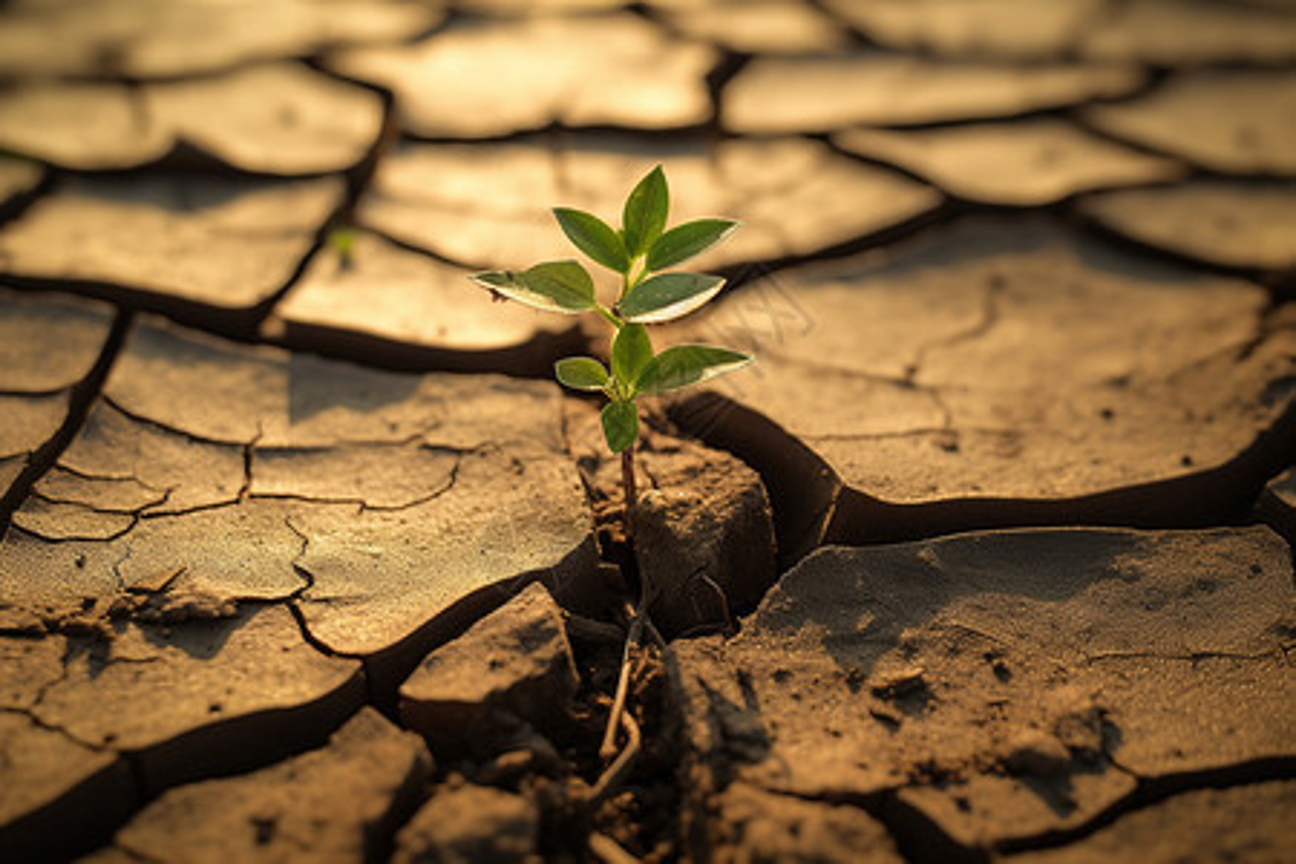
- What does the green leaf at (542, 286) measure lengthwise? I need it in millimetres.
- Based on the photo, the length of the green leaf at (542, 286) is estimated at 37 mm.
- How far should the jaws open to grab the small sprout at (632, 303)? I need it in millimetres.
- The small sprout at (632, 303) has a width of 76 mm.
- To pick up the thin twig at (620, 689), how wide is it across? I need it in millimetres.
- The real-world width of the thin twig at (620, 689) is close to 3 mm.
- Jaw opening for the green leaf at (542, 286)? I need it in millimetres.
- The width of the green leaf at (542, 286) is 13 mm.
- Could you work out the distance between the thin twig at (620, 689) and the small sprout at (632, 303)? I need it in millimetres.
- As the crow flies, the thin twig at (620, 689) to the small sprout at (632, 303) is 118 mm.
